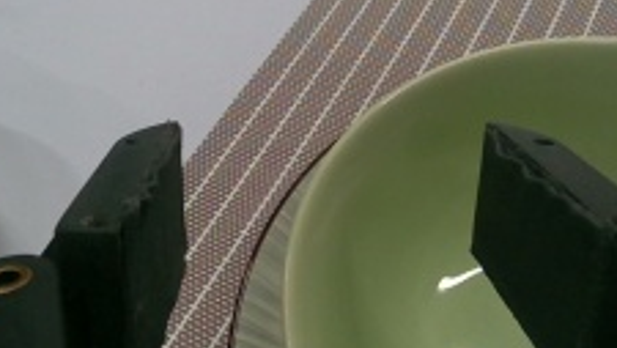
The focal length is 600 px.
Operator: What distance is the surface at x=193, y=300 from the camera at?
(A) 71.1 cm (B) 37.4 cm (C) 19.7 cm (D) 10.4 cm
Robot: (C)
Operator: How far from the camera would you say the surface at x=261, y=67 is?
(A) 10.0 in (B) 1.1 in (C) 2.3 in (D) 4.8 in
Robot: (A)
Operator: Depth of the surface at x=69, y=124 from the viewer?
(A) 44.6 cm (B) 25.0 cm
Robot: (B)
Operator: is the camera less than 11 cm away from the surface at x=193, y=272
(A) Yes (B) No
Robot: (B)
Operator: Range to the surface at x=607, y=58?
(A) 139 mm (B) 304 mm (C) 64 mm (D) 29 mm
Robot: (A)
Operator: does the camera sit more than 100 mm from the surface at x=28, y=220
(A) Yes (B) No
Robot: (A)
